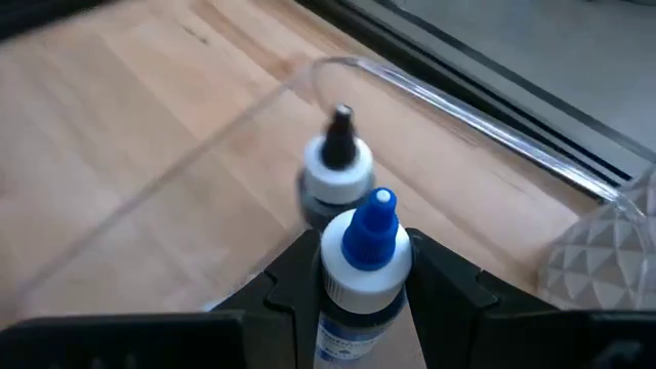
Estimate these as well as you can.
**Estimate the blue cap seen at column 370, row 235's real width, not how big it looks in the image. Answer in inches.**
0.5 inches

**Pick the nearer of the black-tipped bottle seen at column 335, row 180 and the blue cap seen at column 370, row 235.**
the blue cap

**Measure the black-tipped bottle seen at column 335, row 180 to the blue cap seen at column 370, row 235, straight line. Answer in inches.**
1.9 inches

